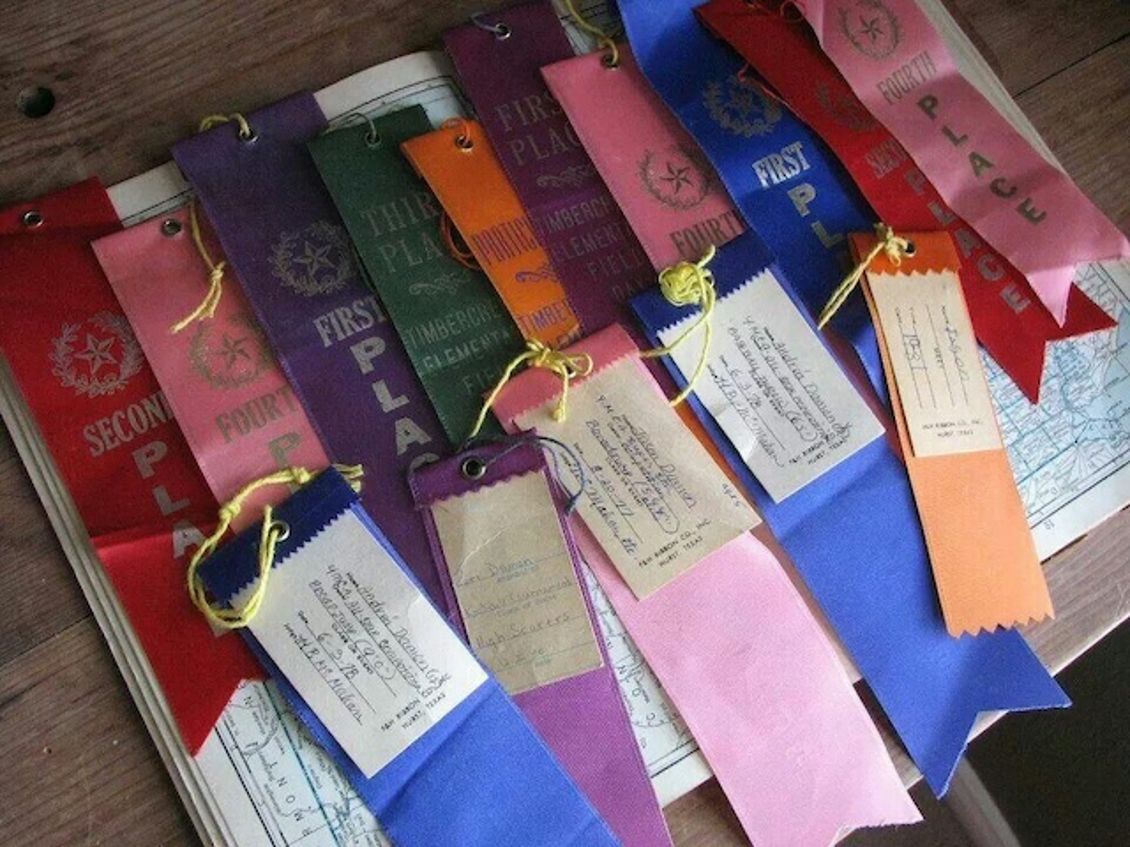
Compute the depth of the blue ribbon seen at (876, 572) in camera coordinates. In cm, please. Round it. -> about 55 cm
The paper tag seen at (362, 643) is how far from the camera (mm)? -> about 515 mm
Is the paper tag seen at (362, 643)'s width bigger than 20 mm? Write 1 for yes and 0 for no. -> 1
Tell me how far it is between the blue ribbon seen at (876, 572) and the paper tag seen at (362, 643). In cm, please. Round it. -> about 16 cm
